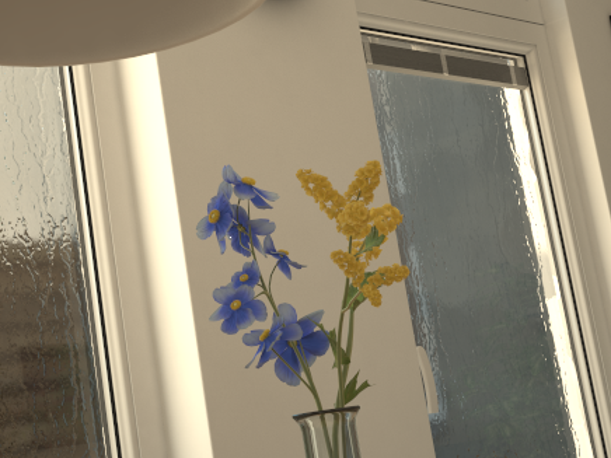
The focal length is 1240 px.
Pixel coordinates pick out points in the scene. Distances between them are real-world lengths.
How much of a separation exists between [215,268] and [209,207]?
1675 millimetres

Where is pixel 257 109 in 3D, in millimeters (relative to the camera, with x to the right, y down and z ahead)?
(-108, -264, 2749)

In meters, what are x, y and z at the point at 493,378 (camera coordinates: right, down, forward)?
(0.49, 0.39, 3.33)

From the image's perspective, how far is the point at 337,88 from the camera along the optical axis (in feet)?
9.71

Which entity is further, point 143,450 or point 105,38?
point 143,450

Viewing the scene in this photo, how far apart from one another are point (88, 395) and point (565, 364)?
5.27 ft

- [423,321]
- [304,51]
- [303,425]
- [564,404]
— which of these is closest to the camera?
[303,425]

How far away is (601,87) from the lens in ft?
12.6

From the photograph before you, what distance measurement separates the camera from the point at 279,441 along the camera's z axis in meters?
2.57

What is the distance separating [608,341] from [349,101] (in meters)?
1.23

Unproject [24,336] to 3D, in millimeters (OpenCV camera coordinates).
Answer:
(-547, 211, 2394)

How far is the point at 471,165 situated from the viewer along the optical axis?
348 cm

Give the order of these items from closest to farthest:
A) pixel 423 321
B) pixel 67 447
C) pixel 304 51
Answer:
1. pixel 67 447
2. pixel 304 51
3. pixel 423 321

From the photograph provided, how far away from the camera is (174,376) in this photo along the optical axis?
2519 mm

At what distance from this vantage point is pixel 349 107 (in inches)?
117

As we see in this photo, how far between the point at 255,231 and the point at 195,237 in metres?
1.66

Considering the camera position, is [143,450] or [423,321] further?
[423,321]

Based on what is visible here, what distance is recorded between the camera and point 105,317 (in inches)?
99.6

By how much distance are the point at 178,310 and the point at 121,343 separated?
0.14m

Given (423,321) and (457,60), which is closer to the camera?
(423,321)

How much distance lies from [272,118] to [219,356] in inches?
22.9

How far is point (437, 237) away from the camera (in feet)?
10.8

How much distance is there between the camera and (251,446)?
251 centimetres
